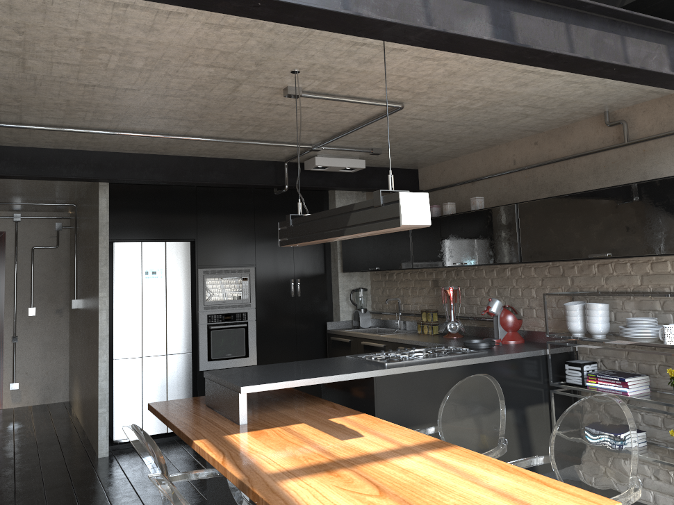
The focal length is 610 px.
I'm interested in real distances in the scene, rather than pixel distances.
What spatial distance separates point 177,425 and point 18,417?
5045 mm

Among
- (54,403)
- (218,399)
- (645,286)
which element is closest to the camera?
(218,399)

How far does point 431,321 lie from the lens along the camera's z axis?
17.9ft

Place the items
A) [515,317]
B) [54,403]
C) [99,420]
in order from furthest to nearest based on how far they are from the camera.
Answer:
1. [54,403]
2. [99,420]
3. [515,317]

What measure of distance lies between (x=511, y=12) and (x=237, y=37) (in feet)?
3.61

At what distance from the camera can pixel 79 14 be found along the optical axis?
2.24 m

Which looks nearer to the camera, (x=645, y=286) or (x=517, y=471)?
(x=517, y=471)

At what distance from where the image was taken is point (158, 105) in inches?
136

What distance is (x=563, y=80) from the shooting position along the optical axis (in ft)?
10.7

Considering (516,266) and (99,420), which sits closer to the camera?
(516,266)

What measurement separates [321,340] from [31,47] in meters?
4.60

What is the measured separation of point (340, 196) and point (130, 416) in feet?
9.81

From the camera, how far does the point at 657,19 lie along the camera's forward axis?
2.52 m

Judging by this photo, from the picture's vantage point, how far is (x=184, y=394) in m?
5.92

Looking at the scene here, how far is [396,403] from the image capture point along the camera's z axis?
3.63 m

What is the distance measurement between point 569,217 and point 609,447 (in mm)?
1765

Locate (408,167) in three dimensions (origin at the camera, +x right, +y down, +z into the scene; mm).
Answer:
(675, -810, 5784)

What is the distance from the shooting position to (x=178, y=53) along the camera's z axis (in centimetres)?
266

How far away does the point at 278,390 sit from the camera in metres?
4.16

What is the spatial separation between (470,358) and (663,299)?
120 cm

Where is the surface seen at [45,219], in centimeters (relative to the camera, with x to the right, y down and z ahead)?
(-385, -44, 811)

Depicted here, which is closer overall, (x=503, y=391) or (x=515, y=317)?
(x=503, y=391)

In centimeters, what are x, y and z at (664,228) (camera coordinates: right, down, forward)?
(176, -13, 330)
